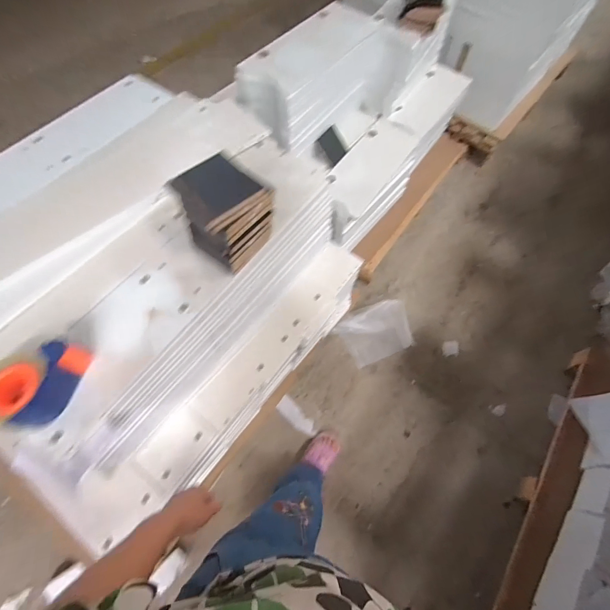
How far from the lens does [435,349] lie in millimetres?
1424

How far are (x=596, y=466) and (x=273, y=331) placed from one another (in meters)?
1.081

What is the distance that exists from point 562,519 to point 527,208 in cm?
138.7

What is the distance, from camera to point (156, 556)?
0.394 meters

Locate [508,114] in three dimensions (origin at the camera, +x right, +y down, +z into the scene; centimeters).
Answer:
(106.6, -99.7, 179.2)

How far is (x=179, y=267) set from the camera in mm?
701

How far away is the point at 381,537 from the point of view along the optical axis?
1103mm

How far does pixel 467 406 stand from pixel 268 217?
112.8 cm

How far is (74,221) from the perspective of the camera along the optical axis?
808 mm

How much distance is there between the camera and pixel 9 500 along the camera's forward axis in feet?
3.529

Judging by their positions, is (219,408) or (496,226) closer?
(219,408)

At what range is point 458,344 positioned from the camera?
4.628ft

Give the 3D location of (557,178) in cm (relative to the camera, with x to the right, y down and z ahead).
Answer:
(120.4, -60.1, 163.3)

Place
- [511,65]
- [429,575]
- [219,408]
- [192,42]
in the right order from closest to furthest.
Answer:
[219,408] → [429,575] → [511,65] → [192,42]

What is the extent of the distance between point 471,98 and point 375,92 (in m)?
0.744

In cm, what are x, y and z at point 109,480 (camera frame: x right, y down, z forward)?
(-44.3, 39.7, 77.7)

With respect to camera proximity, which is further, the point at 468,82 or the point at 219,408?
the point at 468,82

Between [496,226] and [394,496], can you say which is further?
[496,226]

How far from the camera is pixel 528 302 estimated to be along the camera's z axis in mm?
1532

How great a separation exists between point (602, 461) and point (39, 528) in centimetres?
174.8

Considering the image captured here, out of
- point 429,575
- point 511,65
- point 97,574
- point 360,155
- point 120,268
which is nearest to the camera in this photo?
point 97,574

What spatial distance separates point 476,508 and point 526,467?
0.737 ft

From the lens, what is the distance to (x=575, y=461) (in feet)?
3.730
